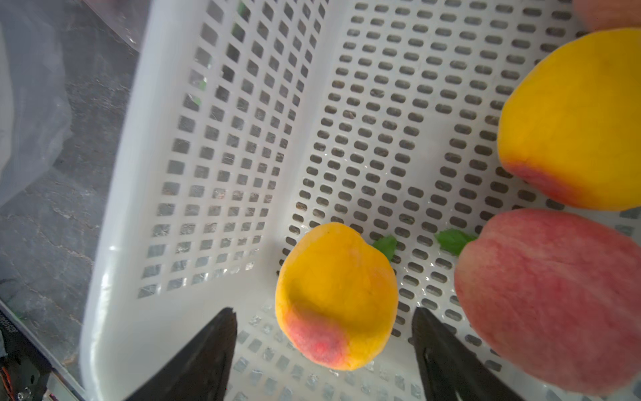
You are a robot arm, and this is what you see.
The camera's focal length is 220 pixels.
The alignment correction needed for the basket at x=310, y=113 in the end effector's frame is 1.1 cm to the left and 6.2 cm up.
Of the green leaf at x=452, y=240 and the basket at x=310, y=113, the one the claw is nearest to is the green leaf.
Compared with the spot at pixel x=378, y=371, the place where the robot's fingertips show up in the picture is higher.
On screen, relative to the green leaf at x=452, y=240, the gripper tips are lower.
